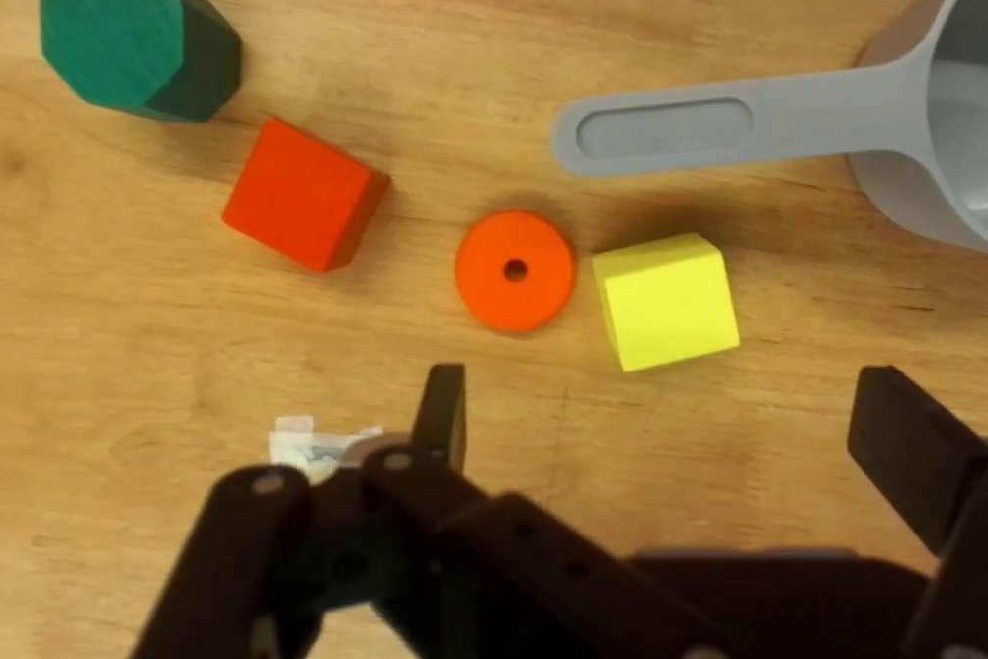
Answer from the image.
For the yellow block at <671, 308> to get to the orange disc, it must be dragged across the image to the left.
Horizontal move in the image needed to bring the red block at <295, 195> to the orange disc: right.
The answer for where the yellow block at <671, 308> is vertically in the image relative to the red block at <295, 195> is down.
